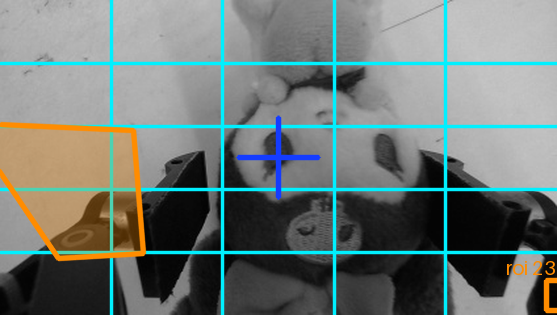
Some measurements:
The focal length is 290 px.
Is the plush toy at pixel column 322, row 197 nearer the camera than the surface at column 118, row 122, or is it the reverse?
the plush toy at pixel column 322, row 197

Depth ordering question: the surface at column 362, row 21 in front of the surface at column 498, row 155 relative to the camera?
yep

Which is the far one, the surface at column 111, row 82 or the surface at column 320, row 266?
the surface at column 111, row 82

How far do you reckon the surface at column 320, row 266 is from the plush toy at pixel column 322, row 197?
0.019 m

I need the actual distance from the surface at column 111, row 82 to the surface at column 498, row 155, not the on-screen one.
0.176 m

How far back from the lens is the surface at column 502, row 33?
0.126 m

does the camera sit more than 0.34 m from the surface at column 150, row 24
nope

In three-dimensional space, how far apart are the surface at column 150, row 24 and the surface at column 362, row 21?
0.109 m

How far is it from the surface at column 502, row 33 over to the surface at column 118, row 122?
0.178 m

